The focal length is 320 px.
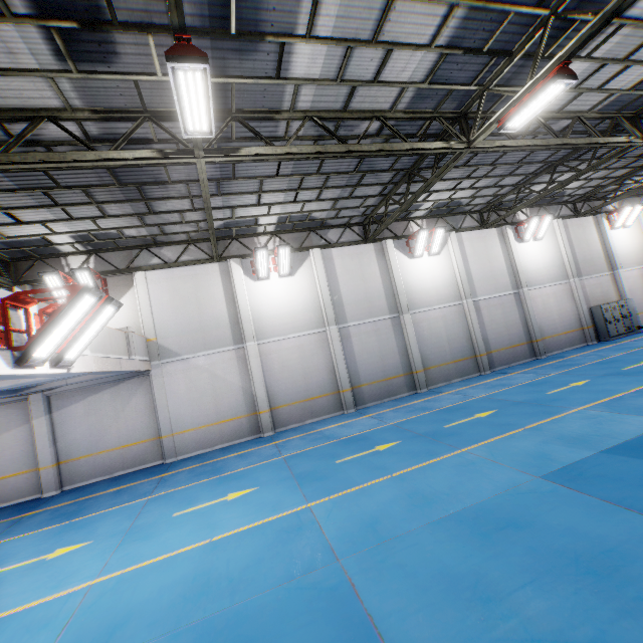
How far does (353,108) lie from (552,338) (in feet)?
58.6

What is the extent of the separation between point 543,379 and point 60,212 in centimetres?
1883

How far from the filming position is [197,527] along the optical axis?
22.6 feet

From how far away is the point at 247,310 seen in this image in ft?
47.2

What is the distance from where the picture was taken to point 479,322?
58.5ft

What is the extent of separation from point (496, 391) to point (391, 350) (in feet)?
16.3

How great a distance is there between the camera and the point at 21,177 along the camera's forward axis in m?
8.38

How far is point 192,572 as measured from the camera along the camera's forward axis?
538 cm

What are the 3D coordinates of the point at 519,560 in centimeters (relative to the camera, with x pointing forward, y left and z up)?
(414, -256, -307)

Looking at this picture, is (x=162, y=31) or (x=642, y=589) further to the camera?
(x=162, y=31)

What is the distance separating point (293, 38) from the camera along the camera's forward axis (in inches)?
244

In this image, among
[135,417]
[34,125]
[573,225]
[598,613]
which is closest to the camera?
[598,613]

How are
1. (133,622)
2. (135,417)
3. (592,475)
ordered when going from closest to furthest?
1. (133,622)
2. (592,475)
3. (135,417)

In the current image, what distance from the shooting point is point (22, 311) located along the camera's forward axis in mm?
5566

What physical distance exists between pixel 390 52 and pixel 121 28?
17.0ft

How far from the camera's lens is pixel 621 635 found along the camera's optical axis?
9.82ft

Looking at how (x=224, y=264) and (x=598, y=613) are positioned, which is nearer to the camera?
(x=598, y=613)

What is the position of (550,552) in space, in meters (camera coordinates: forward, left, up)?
(4.16, -2.96, -2.99)

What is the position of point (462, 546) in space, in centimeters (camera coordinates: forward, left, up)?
(462, -203, -323)

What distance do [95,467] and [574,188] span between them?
27538mm

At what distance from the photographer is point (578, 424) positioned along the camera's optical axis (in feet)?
26.3

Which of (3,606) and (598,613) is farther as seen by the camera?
(3,606)

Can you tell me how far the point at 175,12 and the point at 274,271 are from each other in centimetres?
1103
